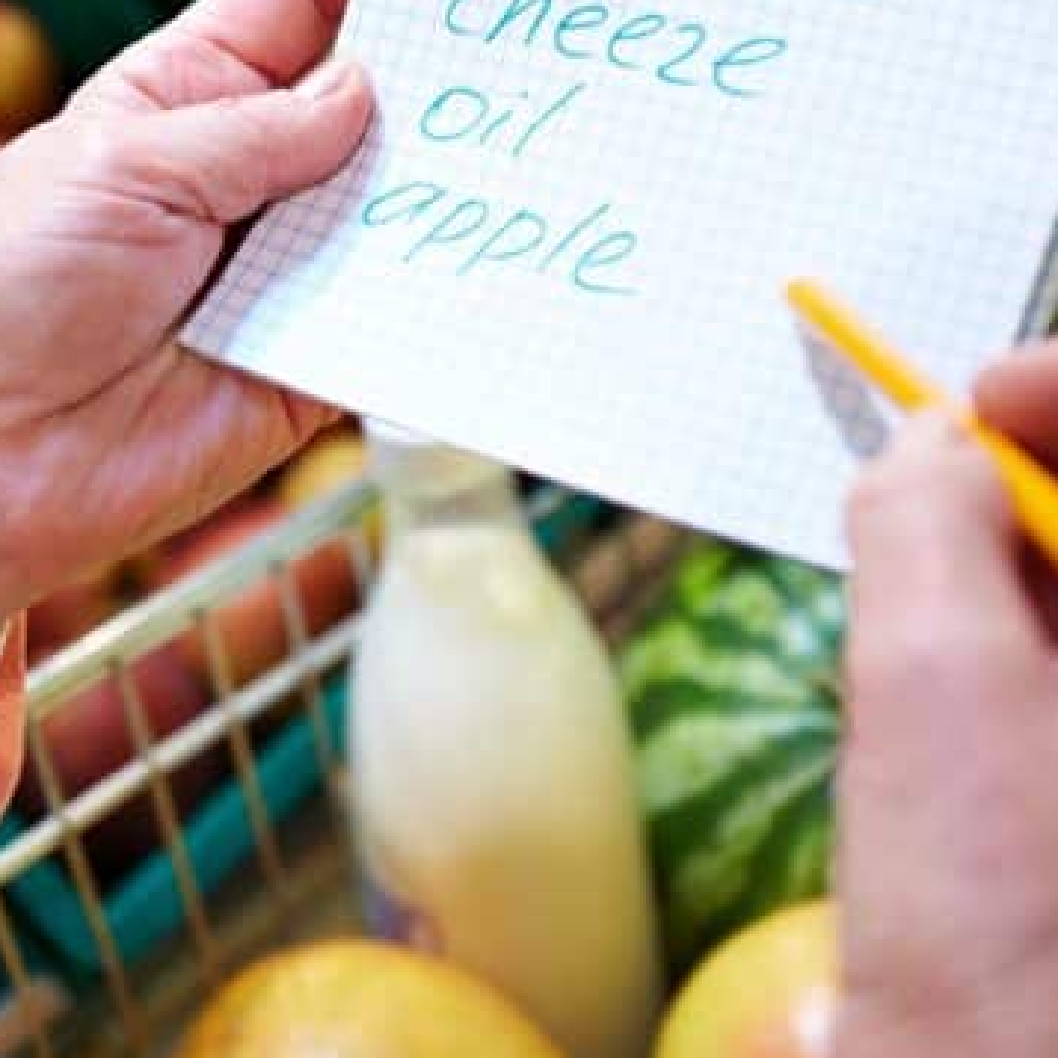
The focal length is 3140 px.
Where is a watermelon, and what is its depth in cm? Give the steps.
Position in the image: (736, 739)
Edges: (700, 958), (745, 555)
Size in pixels = sqrt((745 - 700)^2 + (958 - 555)^2) = 406 px
Actual size: about 11.3 cm
Depth = focal length * actual size / size in pixels = 3140 * 11.3 / 406 = 87.4 cm
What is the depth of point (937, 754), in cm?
52.0
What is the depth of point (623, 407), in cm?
59.9
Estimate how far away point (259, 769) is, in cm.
91.5
